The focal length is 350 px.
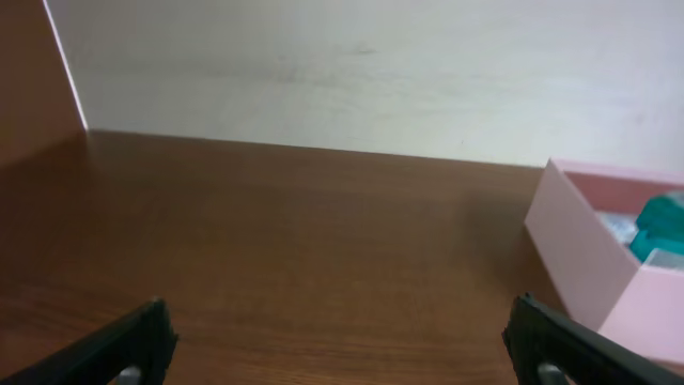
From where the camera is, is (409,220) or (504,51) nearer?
(409,220)

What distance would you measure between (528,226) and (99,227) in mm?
512

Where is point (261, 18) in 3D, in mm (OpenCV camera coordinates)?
(-126, -268, 530)

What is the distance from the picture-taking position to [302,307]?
0.31 m

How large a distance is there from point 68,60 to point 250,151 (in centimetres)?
34.9

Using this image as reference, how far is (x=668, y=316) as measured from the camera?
25.9 centimetres

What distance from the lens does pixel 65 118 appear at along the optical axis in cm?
60.3

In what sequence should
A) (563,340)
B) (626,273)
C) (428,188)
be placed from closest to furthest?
(563,340)
(626,273)
(428,188)

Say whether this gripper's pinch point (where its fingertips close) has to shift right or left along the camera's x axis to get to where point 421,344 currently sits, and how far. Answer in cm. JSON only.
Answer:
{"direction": "right", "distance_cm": 6.5}

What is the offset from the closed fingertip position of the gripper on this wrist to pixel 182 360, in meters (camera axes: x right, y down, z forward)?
(-0.121, 0.093, 0.165)

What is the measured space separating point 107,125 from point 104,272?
42.6cm

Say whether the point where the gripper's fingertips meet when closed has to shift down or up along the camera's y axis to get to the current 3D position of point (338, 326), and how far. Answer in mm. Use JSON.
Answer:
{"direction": "down", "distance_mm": 80}

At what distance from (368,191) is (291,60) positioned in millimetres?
251

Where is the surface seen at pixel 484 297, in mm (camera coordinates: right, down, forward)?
(136, 100, 331)

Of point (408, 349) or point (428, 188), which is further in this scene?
point (428, 188)

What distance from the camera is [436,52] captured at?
533mm

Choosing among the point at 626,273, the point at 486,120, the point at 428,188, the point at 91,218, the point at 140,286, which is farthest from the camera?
the point at 486,120

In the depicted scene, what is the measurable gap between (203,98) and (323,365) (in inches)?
19.88

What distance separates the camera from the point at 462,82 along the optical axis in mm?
552

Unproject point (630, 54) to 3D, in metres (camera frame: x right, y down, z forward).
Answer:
(0.424, -0.206, 0.507)

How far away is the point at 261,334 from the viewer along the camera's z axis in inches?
11.19

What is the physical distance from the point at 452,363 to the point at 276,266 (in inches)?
7.26

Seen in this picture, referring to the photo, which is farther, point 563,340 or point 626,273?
point 626,273

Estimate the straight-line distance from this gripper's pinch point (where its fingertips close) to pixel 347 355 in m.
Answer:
0.20

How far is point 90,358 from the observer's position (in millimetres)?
65

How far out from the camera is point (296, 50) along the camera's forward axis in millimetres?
549

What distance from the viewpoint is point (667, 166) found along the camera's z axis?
58.7 centimetres
